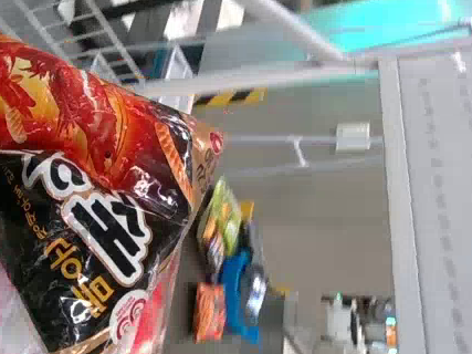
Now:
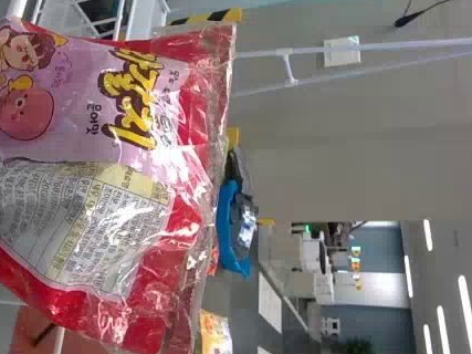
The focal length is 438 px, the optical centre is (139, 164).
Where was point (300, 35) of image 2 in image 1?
[314, 120]
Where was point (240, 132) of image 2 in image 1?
[254, 206]
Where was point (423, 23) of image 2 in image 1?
hidden
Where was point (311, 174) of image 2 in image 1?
[321, 249]
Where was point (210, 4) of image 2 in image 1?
[236, 85]
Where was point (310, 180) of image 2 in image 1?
[321, 255]
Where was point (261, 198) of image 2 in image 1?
[275, 268]
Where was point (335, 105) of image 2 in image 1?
[342, 188]
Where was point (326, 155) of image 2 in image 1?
[334, 233]
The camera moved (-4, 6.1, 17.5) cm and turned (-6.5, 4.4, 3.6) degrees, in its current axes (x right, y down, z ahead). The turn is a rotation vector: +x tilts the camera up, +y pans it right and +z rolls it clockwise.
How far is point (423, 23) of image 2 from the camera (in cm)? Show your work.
Match in image 1: hidden, so can't triangulate
Depth ≈ 142.2 cm
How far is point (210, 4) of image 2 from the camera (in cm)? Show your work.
Match in image 1: (236, 85)
Lens distortion: small
Without the rotation = (236, 85) rotated by (6.5, -4.4, -3.6) degrees = (197, 29)
Disparity in y = 29 - 4 = 25 px
Pixels from centre = 29 - 164 = -135 px
Depth = (focal length * move down - pixels from centre * move ahead) / disparity = (438 * 6.1 - (-135) * 17.5) / 25 = (2671.8 - (-2362.5)) / 25 = 5034.3 / 25 = 201.4 cm
